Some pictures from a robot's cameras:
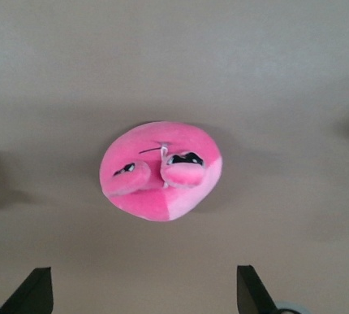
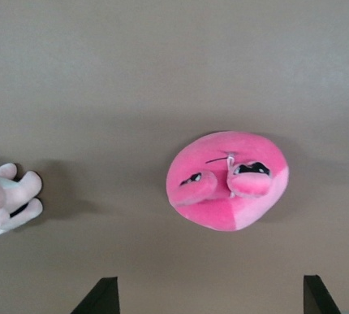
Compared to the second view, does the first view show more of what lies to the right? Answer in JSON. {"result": "yes"}
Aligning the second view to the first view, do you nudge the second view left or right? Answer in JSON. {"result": "left"}
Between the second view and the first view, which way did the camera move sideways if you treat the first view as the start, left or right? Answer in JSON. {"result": "left"}
